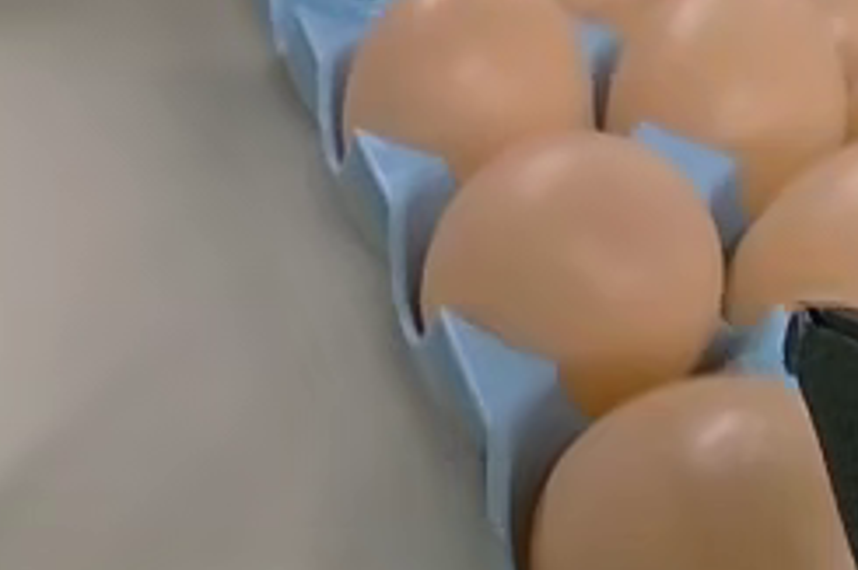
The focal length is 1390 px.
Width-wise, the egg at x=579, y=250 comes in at 3.8 cm.
